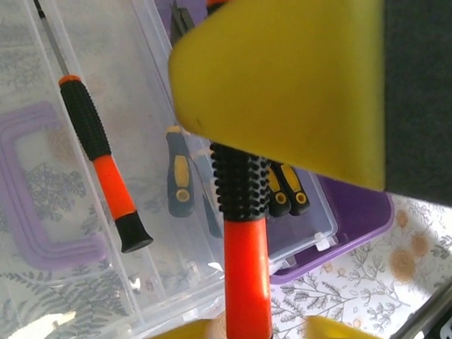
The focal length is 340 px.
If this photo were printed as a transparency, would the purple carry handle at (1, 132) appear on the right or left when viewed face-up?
left
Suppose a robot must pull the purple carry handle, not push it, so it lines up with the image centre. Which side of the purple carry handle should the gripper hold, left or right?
right
